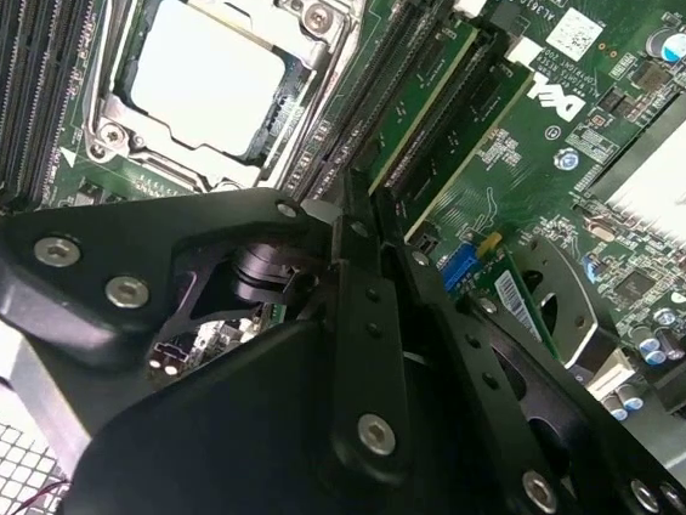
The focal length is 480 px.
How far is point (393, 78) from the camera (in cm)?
15.7
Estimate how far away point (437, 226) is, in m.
0.19
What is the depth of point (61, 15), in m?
0.15
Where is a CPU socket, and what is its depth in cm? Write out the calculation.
Pixel: (225, 52)
Opposite edges: (100, 40), (334, 89)
Size in the image = √((334 − 100)² + (89 − 40)²) = 239 px
Physical size ≈ 7.8 cm
Distance from the camera = focal length × physical size ÷ size in the image = 480 × 7.8 ÷ 239 = 15.7 cm
